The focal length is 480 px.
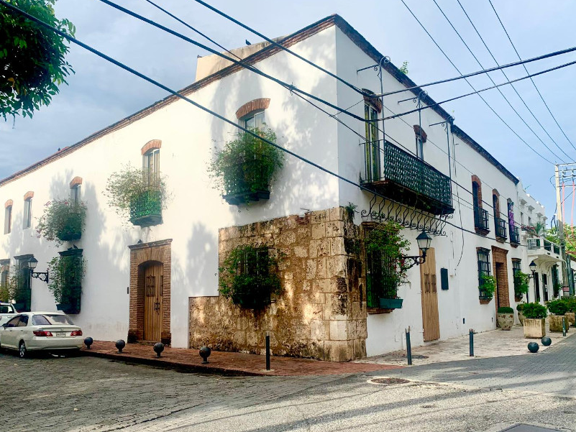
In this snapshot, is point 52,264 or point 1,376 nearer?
point 1,376

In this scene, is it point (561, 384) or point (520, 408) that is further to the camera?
point (561, 384)

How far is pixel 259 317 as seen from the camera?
494 inches

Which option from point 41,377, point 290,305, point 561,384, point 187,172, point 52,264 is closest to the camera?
point 561,384

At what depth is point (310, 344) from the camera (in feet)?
37.5

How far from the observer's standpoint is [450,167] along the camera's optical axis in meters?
18.2

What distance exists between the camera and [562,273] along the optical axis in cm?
3405

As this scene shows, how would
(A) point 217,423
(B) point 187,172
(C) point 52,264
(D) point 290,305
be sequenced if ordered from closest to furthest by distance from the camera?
(A) point 217,423 < (D) point 290,305 < (B) point 187,172 < (C) point 52,264

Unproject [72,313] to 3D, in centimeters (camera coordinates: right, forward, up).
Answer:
(-844, 1879, -383)

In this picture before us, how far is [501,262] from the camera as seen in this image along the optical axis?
22.2 m

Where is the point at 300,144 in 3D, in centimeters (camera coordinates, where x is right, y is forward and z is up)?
(31, 1238, 183)

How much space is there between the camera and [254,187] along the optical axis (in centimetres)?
1239

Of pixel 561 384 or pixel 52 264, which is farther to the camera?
pixel 52 264

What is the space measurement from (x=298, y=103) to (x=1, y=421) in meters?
9.32

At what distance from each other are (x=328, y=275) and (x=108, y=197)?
1030cm

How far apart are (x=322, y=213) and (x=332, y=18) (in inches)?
186

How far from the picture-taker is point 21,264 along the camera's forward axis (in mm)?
22476

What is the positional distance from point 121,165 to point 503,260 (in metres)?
17.2

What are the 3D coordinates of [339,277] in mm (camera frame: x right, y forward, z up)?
(1184, 11159, -1435)

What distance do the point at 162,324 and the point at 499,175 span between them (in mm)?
18000

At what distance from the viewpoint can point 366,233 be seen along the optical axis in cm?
1219

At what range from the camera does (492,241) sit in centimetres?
2153

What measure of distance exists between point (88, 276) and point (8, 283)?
6.76 meters
